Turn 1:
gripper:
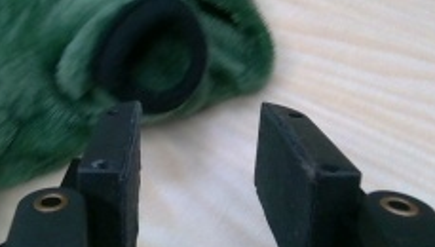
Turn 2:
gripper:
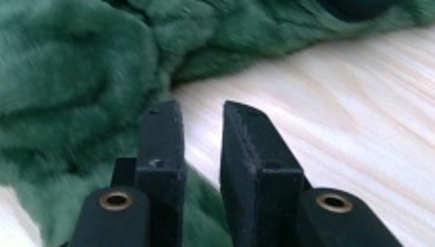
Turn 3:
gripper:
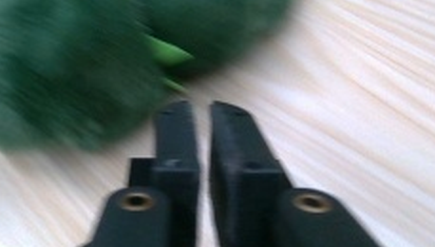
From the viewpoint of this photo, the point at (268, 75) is 18.0 cm away.
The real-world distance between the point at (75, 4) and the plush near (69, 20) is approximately 0.5 cm.
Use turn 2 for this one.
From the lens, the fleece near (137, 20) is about 14.9 cm away.
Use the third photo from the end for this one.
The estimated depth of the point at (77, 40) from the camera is 13.6 cm.
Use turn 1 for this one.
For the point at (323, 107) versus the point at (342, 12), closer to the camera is the point at (323, 107).
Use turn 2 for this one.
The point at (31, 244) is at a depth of 14.7 cm.
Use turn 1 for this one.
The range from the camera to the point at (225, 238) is 16.2 cm.
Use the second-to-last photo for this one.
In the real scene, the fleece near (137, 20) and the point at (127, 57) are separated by 1.6 cm, point to point.
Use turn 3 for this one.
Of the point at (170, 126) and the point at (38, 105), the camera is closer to the point at (170, 126).
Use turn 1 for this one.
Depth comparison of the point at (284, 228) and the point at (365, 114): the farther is the point at (365, 114).
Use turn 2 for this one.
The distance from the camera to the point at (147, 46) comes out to 15.0 cm.
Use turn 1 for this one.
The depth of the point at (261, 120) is 10.2 cm.
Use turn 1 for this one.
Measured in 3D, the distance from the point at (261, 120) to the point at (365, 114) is 10.6 cm.
